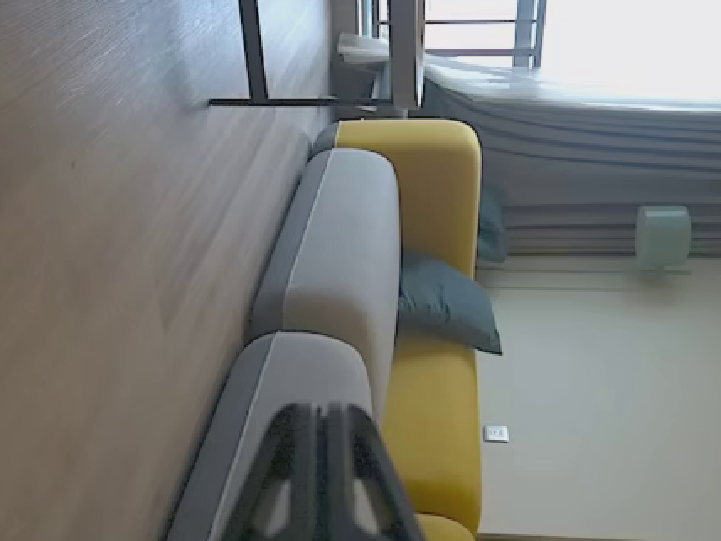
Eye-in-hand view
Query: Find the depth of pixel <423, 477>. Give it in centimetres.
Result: ~227.6 centimetres
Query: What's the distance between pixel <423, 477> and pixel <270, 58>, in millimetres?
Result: ~1238 millimetres
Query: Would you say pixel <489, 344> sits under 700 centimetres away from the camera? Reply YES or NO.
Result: YES
